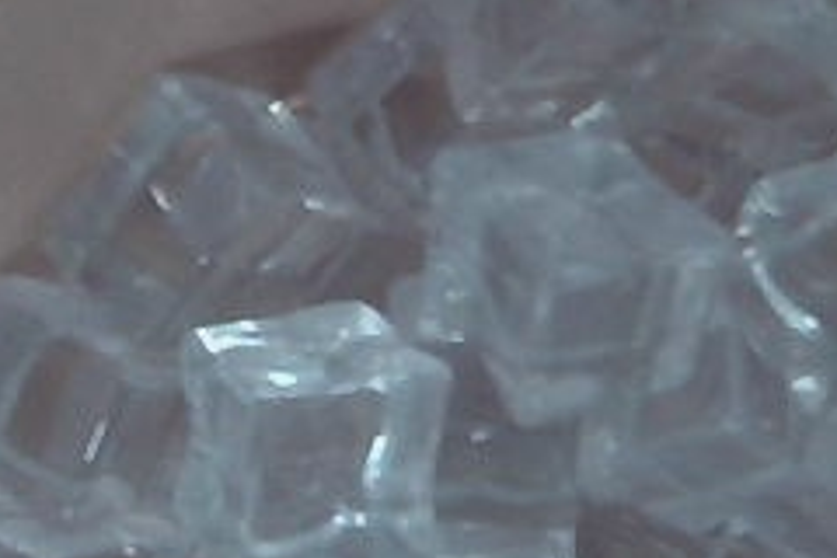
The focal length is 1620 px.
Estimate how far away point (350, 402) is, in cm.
17.6
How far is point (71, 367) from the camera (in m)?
0.175
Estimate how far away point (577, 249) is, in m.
0.169
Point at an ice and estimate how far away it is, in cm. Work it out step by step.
Pixel: (312, 402)
Endpoints: (188, 435), (432, 447)
Apparent size = √((432 − 188)² + (447 − 435)²) = 244 px
Real size ≈ 2.7 cm
Depth = focal length × real size / apparent size = 1620 × 2.7 / 244 = 17.9 cm
